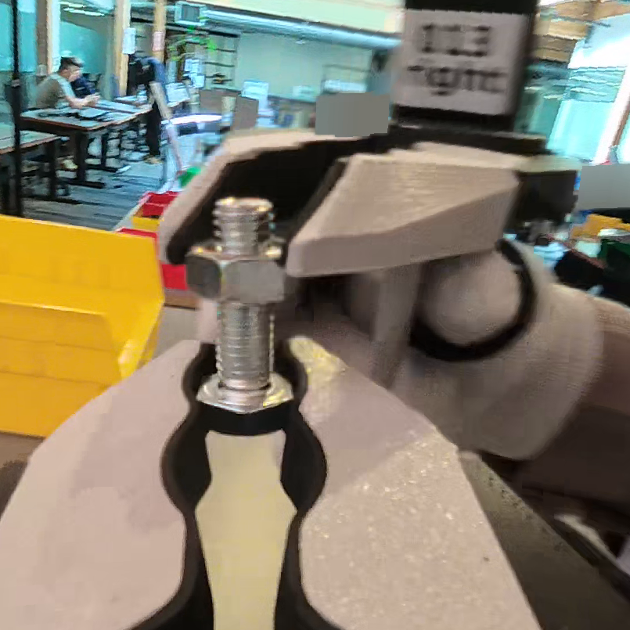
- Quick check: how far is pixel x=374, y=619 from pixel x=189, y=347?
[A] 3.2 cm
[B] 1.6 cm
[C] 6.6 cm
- [C] 6.6 cm
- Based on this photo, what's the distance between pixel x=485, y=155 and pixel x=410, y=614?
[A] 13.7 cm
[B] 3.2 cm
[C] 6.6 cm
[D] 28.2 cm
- [A] 13.7 cm
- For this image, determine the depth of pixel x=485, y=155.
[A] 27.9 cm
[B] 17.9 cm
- [B] 17.9 cm
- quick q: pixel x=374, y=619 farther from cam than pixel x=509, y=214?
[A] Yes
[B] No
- [B] No
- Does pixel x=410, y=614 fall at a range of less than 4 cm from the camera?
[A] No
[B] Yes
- [A] No
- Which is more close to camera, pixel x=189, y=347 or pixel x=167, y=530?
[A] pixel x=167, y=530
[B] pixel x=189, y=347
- [A] pixel x=167, y=530
